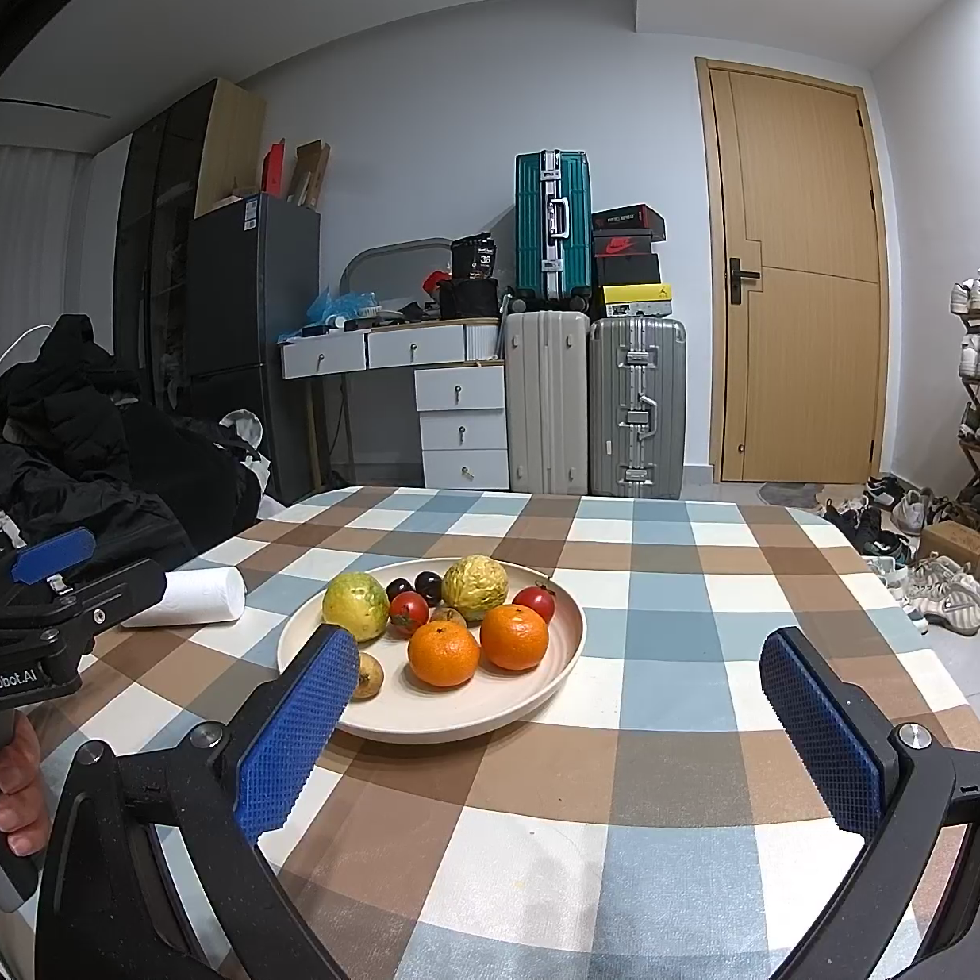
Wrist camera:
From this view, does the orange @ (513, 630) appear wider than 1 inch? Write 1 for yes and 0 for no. 1
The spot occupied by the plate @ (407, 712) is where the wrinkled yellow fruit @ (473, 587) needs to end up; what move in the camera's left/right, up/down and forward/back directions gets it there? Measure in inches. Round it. 1 inch to the left; 2 inches down; 3 inches back
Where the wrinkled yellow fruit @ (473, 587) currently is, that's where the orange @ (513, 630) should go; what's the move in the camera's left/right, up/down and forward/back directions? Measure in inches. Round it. 1 inch to the left; 1 inch up; 2 inches forward
